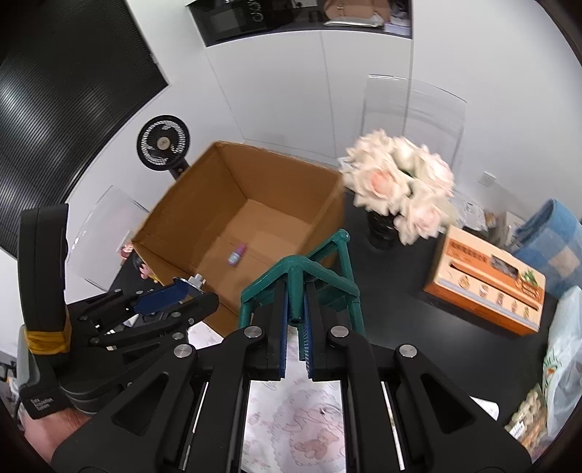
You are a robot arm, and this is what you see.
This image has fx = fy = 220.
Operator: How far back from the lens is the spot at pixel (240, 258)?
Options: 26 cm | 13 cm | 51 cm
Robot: 51 cm
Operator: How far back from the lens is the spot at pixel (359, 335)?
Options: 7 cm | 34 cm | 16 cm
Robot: 7 cm
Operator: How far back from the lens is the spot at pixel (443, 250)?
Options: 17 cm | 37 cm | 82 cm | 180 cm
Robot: 37 cm
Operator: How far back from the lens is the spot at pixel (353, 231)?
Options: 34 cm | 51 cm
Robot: 51 cm
